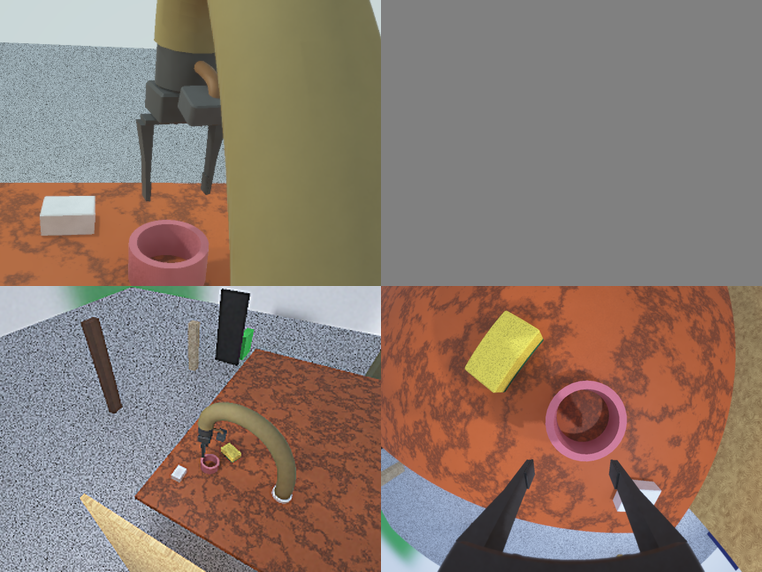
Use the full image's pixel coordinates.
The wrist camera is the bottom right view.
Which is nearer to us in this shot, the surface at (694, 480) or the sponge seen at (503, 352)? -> sponge seen at (503, 352)
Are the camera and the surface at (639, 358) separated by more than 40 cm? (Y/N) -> N
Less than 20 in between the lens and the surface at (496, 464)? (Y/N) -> Y
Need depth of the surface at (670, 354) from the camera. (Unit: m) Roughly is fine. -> 0.20
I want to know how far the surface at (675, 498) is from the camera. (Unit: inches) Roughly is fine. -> 11
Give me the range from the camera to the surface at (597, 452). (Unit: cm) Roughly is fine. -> 18
